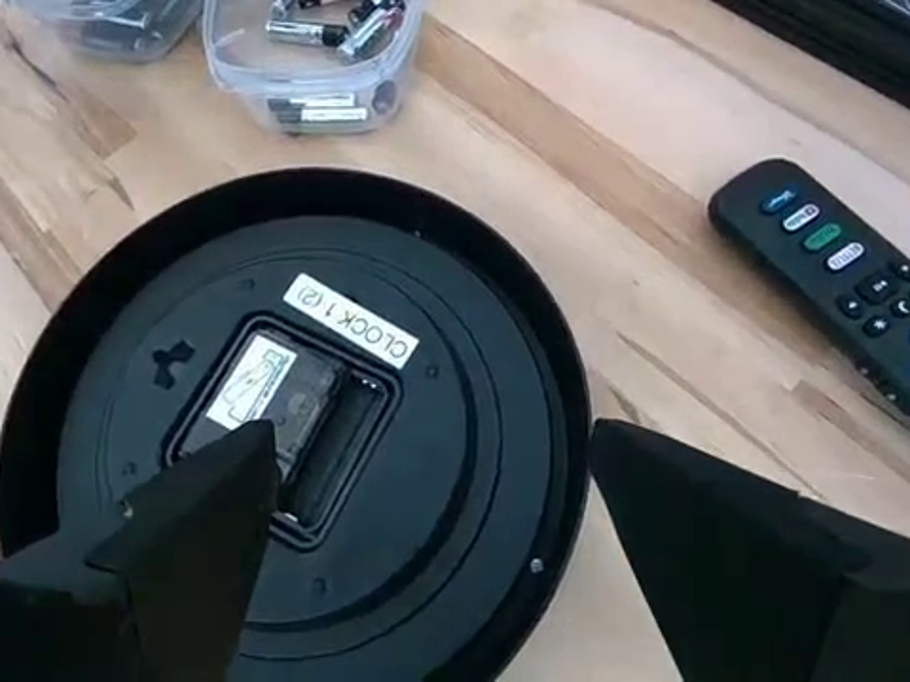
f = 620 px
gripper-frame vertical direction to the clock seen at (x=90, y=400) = down
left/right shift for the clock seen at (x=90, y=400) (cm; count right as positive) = -11.5
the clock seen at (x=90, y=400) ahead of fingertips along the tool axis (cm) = 10.1
